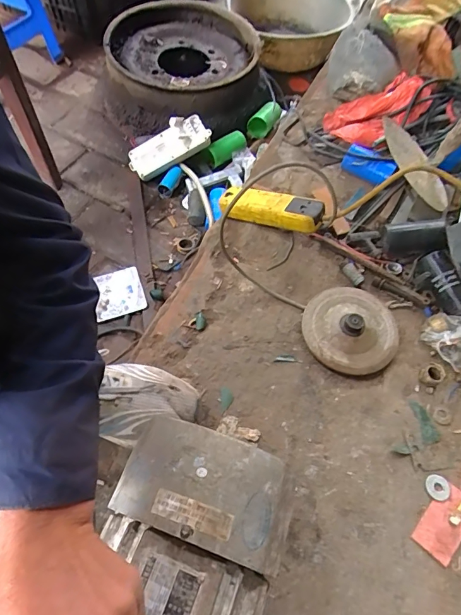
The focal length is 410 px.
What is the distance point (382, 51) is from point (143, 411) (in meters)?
0.901

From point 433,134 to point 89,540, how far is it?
3.028 feet

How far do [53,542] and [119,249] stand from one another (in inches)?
28.77

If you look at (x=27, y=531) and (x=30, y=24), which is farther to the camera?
(x=30, y=24)

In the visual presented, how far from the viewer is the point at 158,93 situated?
1.028 meters

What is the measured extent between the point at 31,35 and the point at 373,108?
1.134 m

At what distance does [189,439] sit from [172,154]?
814mm

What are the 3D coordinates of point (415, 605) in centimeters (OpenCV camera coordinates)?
(21.2, 34.1, 46.4)

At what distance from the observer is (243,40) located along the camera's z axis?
48.02 inches

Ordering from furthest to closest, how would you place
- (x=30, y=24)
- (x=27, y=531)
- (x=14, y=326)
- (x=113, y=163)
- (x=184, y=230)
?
(x=30, y=24) → (x=113, y=163) → (x=184, y=230) → (x=14, y=326) → (x=27, y=531)

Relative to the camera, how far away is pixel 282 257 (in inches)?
27.97

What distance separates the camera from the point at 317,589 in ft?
1.523

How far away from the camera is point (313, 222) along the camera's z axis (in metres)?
0.662

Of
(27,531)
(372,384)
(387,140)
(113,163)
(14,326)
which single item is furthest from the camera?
(113,163)

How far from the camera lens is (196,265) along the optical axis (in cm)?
72.9

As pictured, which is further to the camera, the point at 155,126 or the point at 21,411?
the point at 155,126

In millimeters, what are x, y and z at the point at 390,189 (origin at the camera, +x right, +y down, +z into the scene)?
(310, -228, 785)

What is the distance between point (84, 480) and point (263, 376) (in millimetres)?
339

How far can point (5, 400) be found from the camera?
0.291 metres

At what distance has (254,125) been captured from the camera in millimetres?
1108

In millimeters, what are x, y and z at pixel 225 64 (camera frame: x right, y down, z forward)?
(-13, -685, 1140)

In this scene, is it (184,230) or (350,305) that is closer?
(350,305)

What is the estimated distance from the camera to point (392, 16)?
91.2cm
